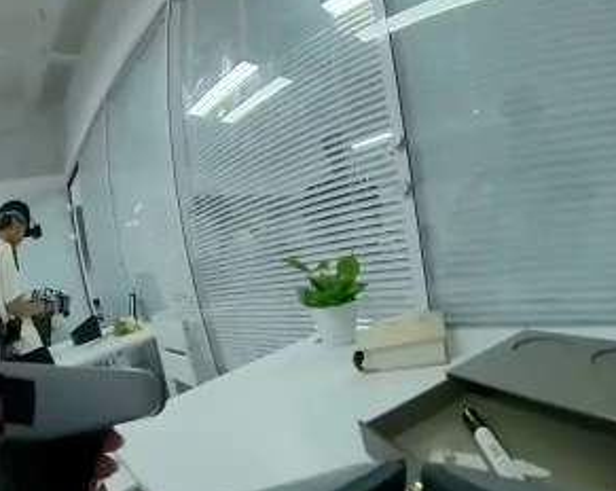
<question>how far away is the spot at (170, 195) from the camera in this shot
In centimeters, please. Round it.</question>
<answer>151 centimeters</answer>
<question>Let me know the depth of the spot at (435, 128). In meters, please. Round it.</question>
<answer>0.65 meters</answer>
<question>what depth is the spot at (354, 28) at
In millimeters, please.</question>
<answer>782 millimeters</answer>
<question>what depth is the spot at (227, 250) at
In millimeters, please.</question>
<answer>1260 millimeters</answer>
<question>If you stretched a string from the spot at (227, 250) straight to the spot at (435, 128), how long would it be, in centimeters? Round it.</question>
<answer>87 centimeters</answer>
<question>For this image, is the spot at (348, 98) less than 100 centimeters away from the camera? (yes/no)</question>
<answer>Yes</answer>
